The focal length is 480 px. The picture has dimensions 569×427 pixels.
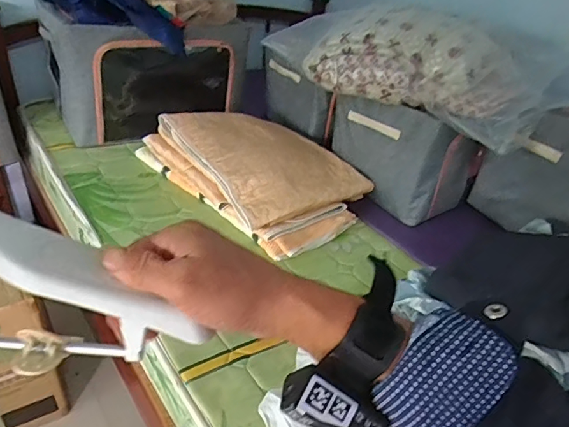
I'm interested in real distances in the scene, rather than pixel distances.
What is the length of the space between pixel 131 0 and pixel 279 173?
64.5cm

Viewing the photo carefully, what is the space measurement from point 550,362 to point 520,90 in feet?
2.383

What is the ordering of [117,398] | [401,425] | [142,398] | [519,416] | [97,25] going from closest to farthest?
[519,416] < [401,425] < [142,398] < [97,25] < [117,398]

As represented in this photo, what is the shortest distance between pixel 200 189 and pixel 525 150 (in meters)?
0.828

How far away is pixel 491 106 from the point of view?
1.118m

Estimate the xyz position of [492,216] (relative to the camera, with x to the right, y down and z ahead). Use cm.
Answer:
(58.0, 0.8, 130.6)

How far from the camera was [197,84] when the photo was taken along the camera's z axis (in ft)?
5.074

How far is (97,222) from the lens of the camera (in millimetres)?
1184

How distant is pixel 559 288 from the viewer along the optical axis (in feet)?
2.415

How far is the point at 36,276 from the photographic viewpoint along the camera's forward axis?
0.999 ft

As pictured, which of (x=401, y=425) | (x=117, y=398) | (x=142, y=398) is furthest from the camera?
(x=117, y=398)

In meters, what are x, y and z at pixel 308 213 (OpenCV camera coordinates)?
(0.064, 0.001, 1.252)

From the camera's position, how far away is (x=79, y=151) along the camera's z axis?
1484mm

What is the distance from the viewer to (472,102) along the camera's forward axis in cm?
114.1

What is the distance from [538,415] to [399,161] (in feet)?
3.315

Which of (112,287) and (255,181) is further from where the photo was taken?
(255,181)

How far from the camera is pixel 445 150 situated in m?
1.152

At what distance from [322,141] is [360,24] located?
1.393ft

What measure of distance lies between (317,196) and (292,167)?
0.458ft

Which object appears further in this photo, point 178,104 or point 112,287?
point 178,104

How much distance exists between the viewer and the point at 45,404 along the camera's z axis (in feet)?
4.814

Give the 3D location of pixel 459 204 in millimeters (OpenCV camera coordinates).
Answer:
(505, -27, 1350)
